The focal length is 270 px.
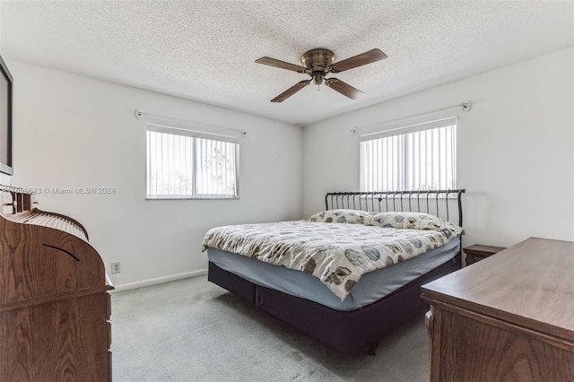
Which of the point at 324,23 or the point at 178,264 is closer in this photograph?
the point at 324,23

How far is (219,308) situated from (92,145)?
2.23 meters

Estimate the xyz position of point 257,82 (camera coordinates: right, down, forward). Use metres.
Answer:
(-0.33, -1.22, 2.98)

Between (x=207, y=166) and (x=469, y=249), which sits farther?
(x=207, y=166)

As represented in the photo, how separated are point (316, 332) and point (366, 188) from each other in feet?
8.43

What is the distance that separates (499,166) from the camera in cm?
272

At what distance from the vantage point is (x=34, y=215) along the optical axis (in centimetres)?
186

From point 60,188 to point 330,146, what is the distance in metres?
3.56

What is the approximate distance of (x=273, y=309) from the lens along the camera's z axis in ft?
6.82

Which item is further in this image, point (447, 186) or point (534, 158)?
point (447, 186)

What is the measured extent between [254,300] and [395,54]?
8.27 feet

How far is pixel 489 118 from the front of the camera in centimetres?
279

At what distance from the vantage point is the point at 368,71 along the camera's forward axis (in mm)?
2711

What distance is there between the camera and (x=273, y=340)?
196cm

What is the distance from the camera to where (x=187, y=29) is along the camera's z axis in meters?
2.02

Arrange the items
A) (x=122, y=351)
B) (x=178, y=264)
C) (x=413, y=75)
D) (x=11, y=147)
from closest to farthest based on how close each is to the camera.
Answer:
1. (x=122, y=351)
2. (x=11, y=147)
3. (x=413, y=75)
4. (x=178, y=264)

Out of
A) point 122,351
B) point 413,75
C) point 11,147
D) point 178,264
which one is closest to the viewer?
point 122,351

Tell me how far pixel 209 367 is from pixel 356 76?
286cm

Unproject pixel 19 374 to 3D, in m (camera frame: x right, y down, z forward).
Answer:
(-0.80, 0.55, 0.80)

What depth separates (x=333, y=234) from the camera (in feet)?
7.93

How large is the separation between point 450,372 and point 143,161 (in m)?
3.43

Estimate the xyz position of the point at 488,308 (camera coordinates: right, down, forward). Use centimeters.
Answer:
(55, 32, 72)

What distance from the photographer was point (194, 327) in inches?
84.7
